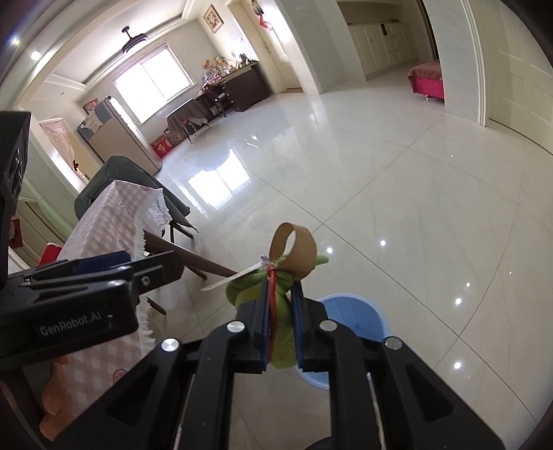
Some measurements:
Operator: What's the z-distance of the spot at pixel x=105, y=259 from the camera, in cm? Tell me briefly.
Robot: The spot at pixel x=105, y=259 sits 13.4 cm from the camera.
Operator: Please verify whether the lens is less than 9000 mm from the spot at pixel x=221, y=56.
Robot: Yes
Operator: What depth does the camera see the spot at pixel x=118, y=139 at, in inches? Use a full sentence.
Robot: The spot at pixel x=118, y=139 appears at a camera distance of 101.4 in.
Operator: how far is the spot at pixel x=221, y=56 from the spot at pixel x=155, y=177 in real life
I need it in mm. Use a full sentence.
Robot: The 3D distance between the spot at pixel x=155, y=177 and the spot at pixel x=221, y=56 comes to 3205 mm.
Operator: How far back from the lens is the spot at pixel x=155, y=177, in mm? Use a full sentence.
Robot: In this image, the depth of the spot at pixel x=155, y=177 is roughly 3074 mm.
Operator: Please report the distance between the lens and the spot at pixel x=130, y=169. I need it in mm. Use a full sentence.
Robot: The camera is separated from the spot at pixel x=130, y=169 by 905 mm.
